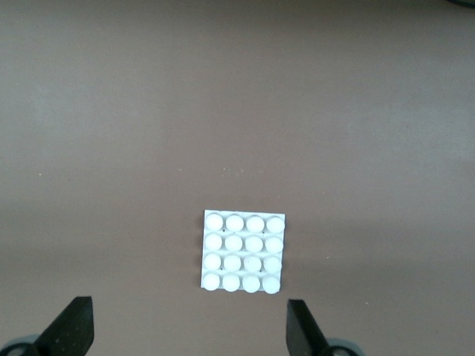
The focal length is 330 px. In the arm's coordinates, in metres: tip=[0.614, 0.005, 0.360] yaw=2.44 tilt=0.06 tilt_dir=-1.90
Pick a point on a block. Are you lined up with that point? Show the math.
Block: at (243, 242)
Spot straight below the gripper: (210, 208)
Error right in the image ≈ 0.052 m
Error up in the image ≈ -0.052 m
Image right, in the arm's axes = (cos(yaw), sin(yaw)) = (cos(2.44), sin(2.44)) = (-0.764, 0.645)
Image up, in the arm's axes = (-sin(yaw), cos(yaw)) = (-0.645, -0.764)
Move = error right × image right + error up × image up = 0.052 × (-0.764, 0.645) + (-0.052) × (-0.645, -0.764) = (-0.006, 0.073) m
Goal = tip + move = (0.614, 0.005) + (-0.006, 0.073) = (0.608, 0.078) m
Length of the move = √((-0.006)² + 0.073²) = 0.073 m
Lined up (within 0.02 m)? 0.073 ≥ 0.02, so no
